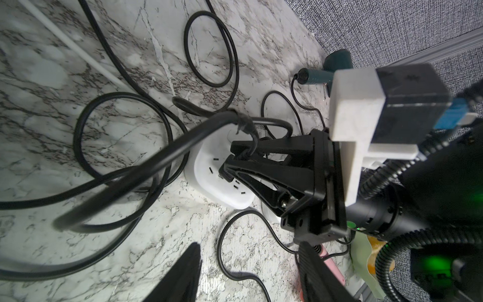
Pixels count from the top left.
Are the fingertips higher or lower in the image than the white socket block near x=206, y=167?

lower

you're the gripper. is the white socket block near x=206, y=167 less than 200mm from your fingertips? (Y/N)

Y

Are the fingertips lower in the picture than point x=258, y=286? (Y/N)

N

